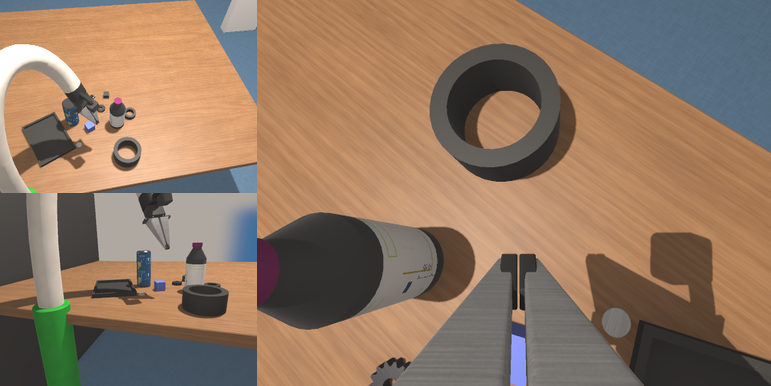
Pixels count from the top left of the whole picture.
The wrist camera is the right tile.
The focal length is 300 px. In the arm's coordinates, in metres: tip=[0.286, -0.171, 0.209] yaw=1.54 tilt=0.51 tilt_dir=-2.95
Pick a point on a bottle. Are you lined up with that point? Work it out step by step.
Bottle: at (342, 269)
Spot straight below the gripper: (539, 256)
Error right in the image ≈ -0.091 m
Error up in the image ≈ -0.005 m
Image right, in the arm's axes = (cos(yaw), sin(yaw)) = (cos(1.54), sin(1.54)) = (0.031, 1.000)
Image up, in the arm's axes = (-sin(yaw), cos(yaw)) = (-1.000, 0.031)
Move = error right × image right + error up × image up = -0.091 × (0.031, 1.000) + (-0.005) × (-1.000, 0.031) = (0.002, -0.091) m
Target = tip + move = (0.286, -0.171) + (0.002, -0.091) = (0.288, -0.262) m
Distance to move = √(0.002² + (-0.091)²) = 0.091 m
Lined up (within 0.02 m)? 0.091 ≥ 0.02, so no
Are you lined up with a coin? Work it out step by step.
Coin: at (616, 322)
Spot straight below the gripper: (539, 256)
Error right in the image ≈ 0.060 m
Error up in the image ≈ -0.050 m
Image right, in the arm's axes = (cos(yaw), sin(yaw)) = (cos(1.54), sin(1.54)) = (0.031, 1.000)
Image up, in the arm's axes = (-sin(yaw), cos(yaw)) = (-1.000, 0.031)
Move = error right × image right + error up × image up = 0.060 × (0.031, 1.000) + (-0.050) × (-1.000, 0.031) = (0.052, 0.058) m
Target = tip + move = (0.286, -0.171) + (0.052, 0.058) = (0.338, -0.113) m
Distance to move = √(0.052² + 0.058²) = 0.078 m
Lined up (within 0.02 m)? 0.078 ≥ 0.02, so no
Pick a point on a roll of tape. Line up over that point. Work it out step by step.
Roll of tape: at (485, 80)
Spot straight below the gripper: (539, 256)
Error right in the image ≈ -0.046 m
Error up in the image ≈ 0.154 m
Image right, in the arm's axes = (cos(yaw), sin(yaw)) = (cos(1.54), sin(1.54)) = (0.031, 1.000)
Image up, in the arm's axes = (-sin(yaw), cos(yaw)) = (-1.000, 0.031)
Move = error right × image right + error up × image up = -0.046 × (0.031, 1.000) + 0.154 × (-1.000, 0.031) = (-0.155, -0.041) m
Target = tip + move = (0.286, -0.171) + (-0.155, -0.041) = (0.131, -0.212) m
Distance to move = √((-0.155)² + (-0.041)²) = 0.160 m
Lined up before the move (within 0.02 m)? 0.160 ≥ 0.02, so no
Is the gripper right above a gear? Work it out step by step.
Gear: at (389, 371)
Spot straight below the gripper: (539, 256)
Error right in the image ≈ -0.122 m
Error up in the image ≈ -0.093 m
Image right, in the arm's axes = (cos(yaw), sin(yaw)) = (cos(1.54), sin(1.54)) = (0.031, 1.000)
Image up, in the arm's axes = (-sin(yaw), cos(yaw)) = (-1.000, 0.031)
Move = error right × image right + error up × image up = -0.122 × (0.031, 1.000) + (-0.093) × (-1.000, 0.031) = (0.089, -0.125) m
Target = tip + move = (0.286, -0.171) + (0.089, -0.125) = (0.375, -0.296) m
Distance to move = √(0.089² + (-0.125)²) = 0.153 m
Lined up (within 0.02 m)? 0.153 ≥ 0.02, so no
